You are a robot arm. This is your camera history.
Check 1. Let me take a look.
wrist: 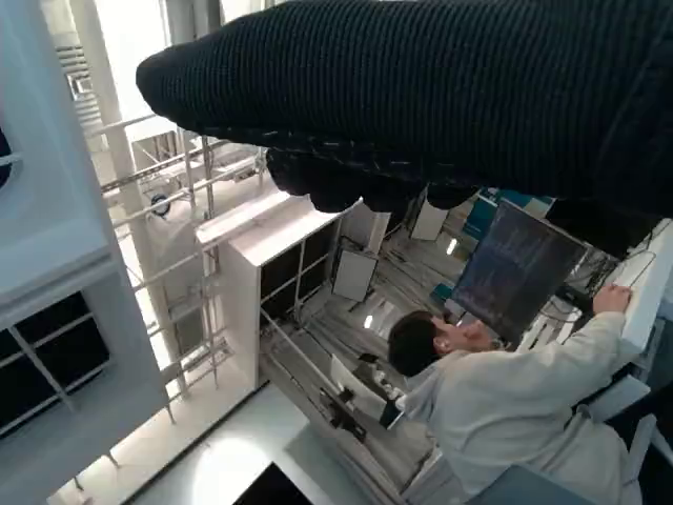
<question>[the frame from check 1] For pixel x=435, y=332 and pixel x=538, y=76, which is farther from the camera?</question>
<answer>pixel x=435, y=332</answer>
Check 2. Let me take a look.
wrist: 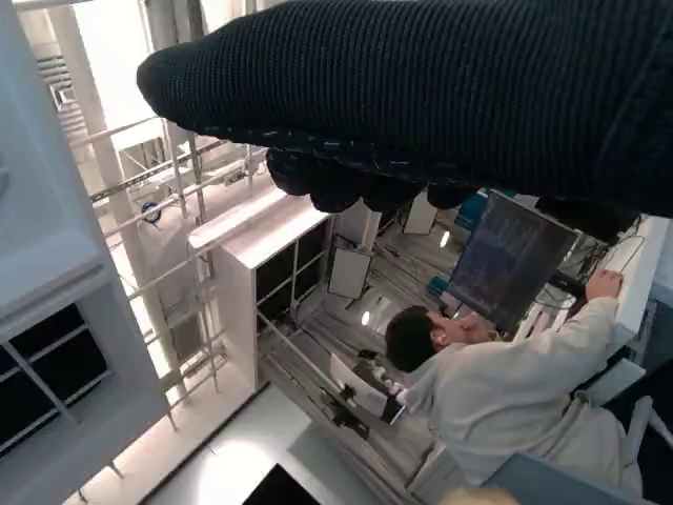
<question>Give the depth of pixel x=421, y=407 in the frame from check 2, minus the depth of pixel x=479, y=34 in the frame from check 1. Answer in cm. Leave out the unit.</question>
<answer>105.3</answer>
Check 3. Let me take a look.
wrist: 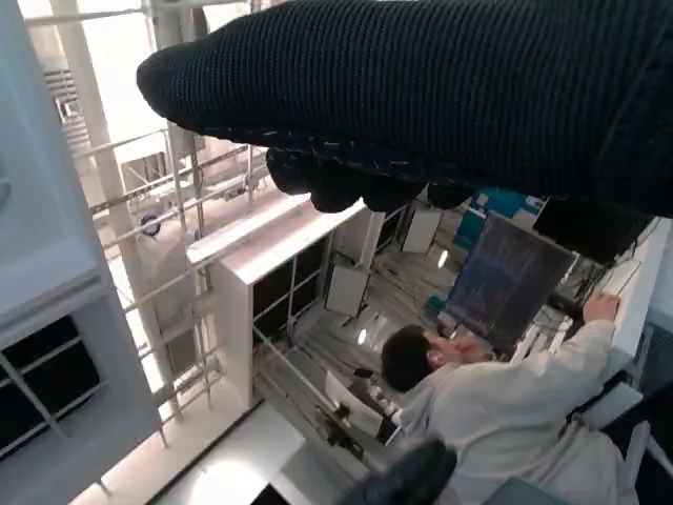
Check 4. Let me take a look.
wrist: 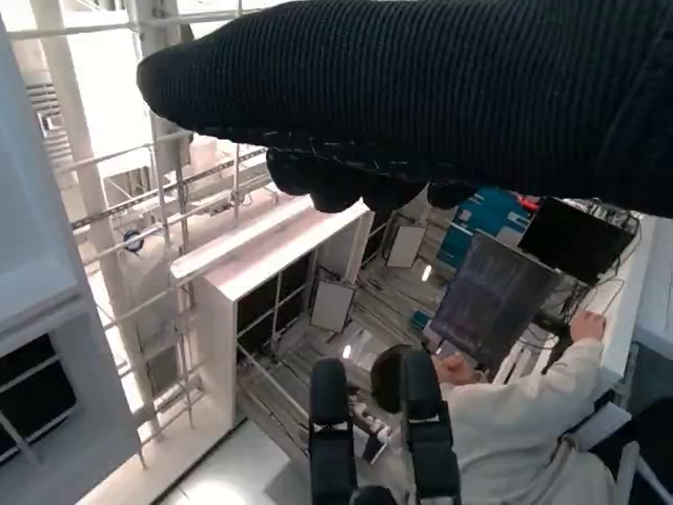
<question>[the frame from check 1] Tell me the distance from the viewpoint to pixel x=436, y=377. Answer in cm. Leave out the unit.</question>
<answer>109.7</answer>
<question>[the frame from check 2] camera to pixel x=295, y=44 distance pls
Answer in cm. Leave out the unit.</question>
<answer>7.1</answer>
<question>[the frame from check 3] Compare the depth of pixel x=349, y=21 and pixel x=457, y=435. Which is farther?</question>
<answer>pixel x=457, y=435</answer>
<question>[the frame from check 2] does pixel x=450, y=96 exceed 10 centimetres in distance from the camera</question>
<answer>no</answer>
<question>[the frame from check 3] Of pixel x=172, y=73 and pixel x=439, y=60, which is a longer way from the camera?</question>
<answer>pixel x=172, y=73</answer>
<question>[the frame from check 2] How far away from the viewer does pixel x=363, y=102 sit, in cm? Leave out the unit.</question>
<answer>6.9</answer>
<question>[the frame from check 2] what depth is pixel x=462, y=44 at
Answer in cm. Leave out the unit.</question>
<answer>6.1</answer>
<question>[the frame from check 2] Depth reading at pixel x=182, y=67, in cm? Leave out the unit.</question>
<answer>8.4</answer>
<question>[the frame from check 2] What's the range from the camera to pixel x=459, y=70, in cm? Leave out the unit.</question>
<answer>6.1</answer>
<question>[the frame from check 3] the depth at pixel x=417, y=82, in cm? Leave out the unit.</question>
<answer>6.3</answer>
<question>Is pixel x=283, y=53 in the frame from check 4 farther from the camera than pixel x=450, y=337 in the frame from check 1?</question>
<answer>no</answer>
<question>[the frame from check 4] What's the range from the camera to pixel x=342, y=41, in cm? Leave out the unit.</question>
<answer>6.9</answer>
